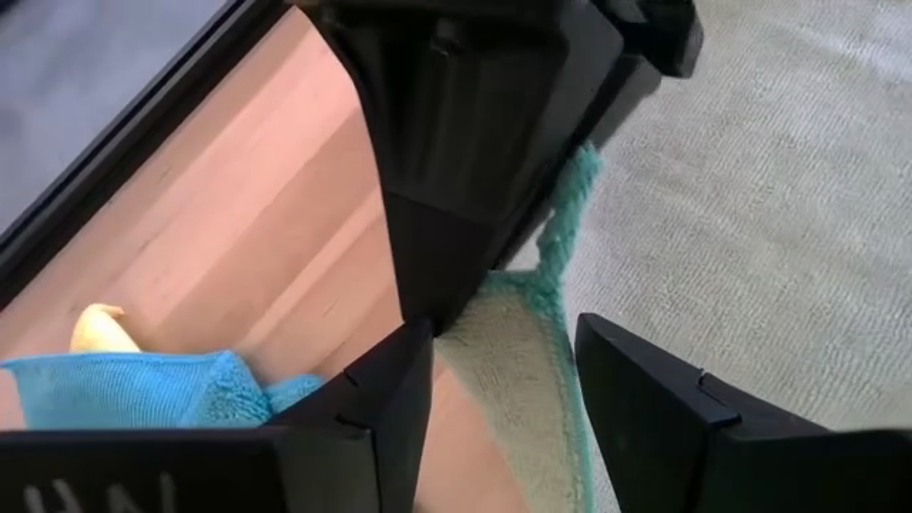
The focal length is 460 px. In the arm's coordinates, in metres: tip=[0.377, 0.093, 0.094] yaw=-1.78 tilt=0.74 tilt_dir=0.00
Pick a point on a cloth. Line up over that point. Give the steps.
Cloth: pixel (743, 261)
Spot straight below the gripper: (503, 341)
Error right in the image ~ 0.093 m
Error up in the image ~ 0.047 m
Image right, in the arm's axes = (cos(yaw), sin(yaw)) = (cos(-1.78), sin(-1.78)) = (-0.208, -0.978)
Image up, in the arm's axes = (-sin(yaw), cos(yaw)) = (0.978, -0.208)
Move = error right * image right + error up * image up = 0.093 * (-0.208, -0.978) + 0.047 * (0.978, -0.208) = (0.027, -0.101) m
New position = tip + move = (0.377, 0.093) + (0.027, -0.101) = (0.404, -0.008) m
Distance to move = sqrt(0.027**2 + (-0.101)**2) = 0.105 m
Lined up already (within 0.02 m)? 0.105 >= 0.02, so no
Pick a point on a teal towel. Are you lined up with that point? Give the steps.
Teal towel: pixel (87, 391)
Spot straight below the gripper: (503, 341)
Error right in the image ~ -0.215 m
Error up in the image ~ 0.001 m
Image right, in the arm's axes = (cos(yaw), sin(yaw)) = (cos(-1.78), sin(-1.78)) = (-0.208, -0.978)
Image up, in the arm's axes = (-sin(yaw), cos(yaw)) = (0.978, -0.208)
Move = error right * image right + error up * image up = -0.215 * (-0.208, -0.978) + 0.001 * (0.978, -0.208) = (0.046, 0.210) m
New position = tip + move = (0.377, 0.093) + (0.046, 0.210) = (0.423, 0.303) m
Distance to move = sqrt(0.046**2 + 0.210**2) = 0.215 m
Lined up (within 0.02 m)? 0.215 >= 0.02, so no
